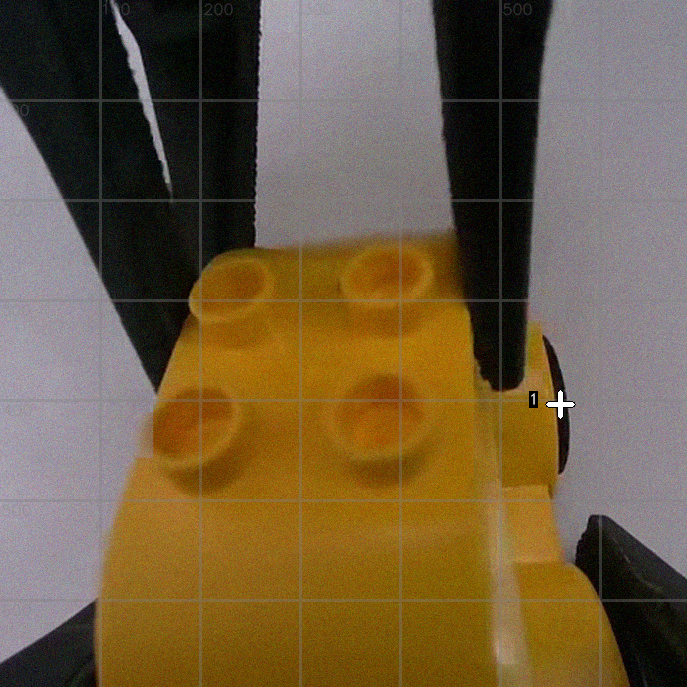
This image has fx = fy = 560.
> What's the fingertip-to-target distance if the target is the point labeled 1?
0.038 m
